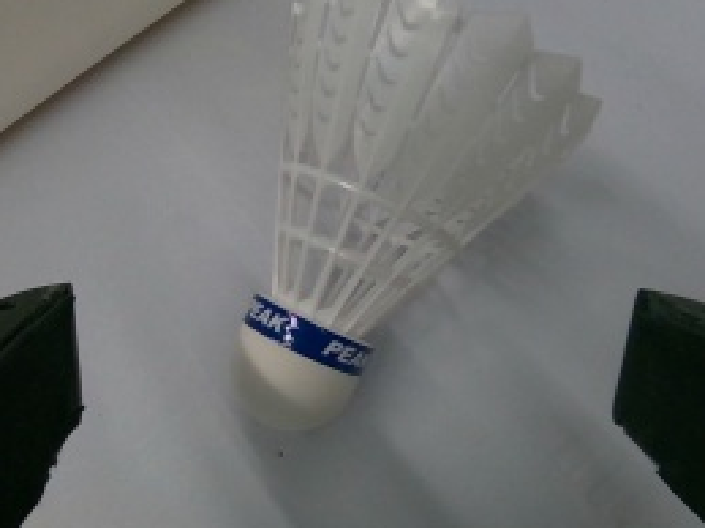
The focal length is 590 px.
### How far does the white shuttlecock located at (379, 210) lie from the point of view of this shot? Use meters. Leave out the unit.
0.10

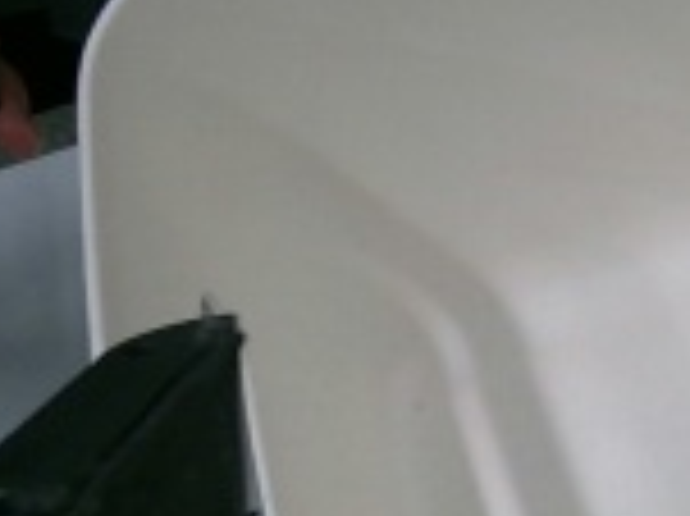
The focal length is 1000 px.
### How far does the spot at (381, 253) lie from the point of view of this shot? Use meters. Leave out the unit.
0.26

